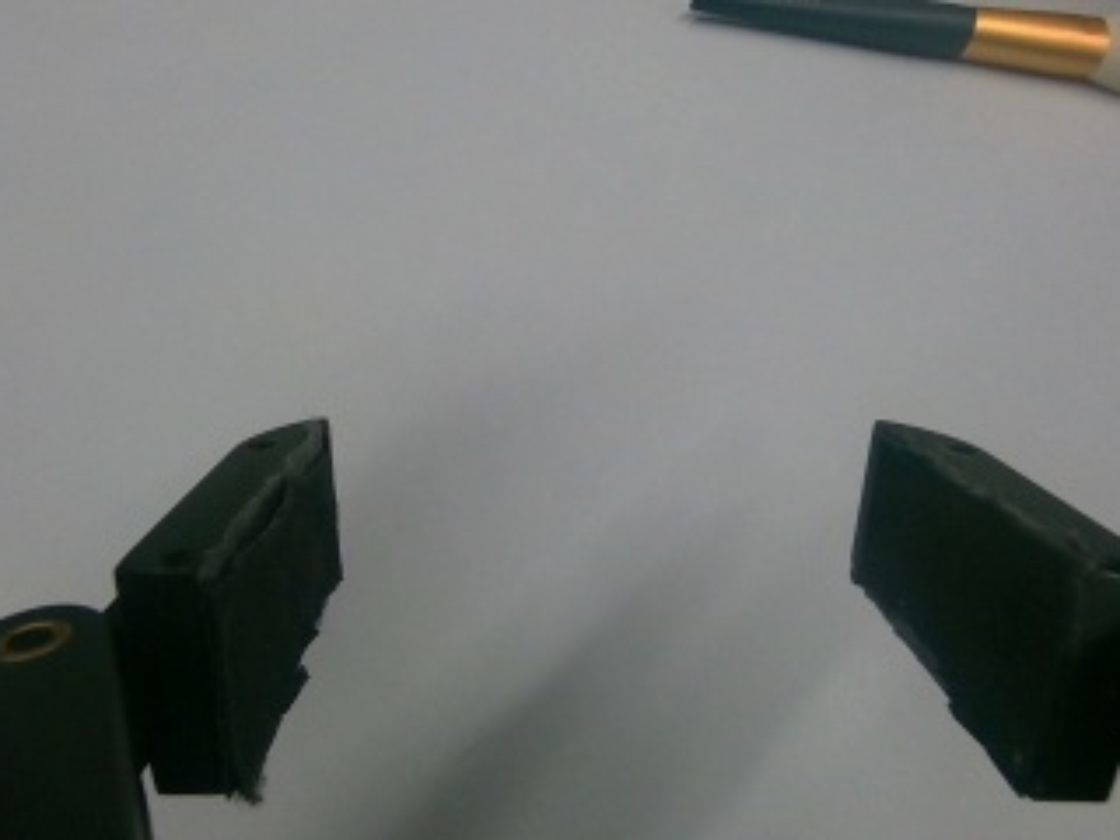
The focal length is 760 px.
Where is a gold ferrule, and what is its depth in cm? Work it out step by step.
Pixel: (1041, 43)
Endpoints: (976, 37), (1108, 49)
Size in pixels = √((1108 - 976)² + (49 - 37)²) = 133 px
Real size ≈ 4.6 cm
Depth = focal length × real size / size in pixels = 760 × 4.6 / 133 = 26.3 cm
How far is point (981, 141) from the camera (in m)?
0.256
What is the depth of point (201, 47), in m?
0.257
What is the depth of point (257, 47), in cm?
25.9
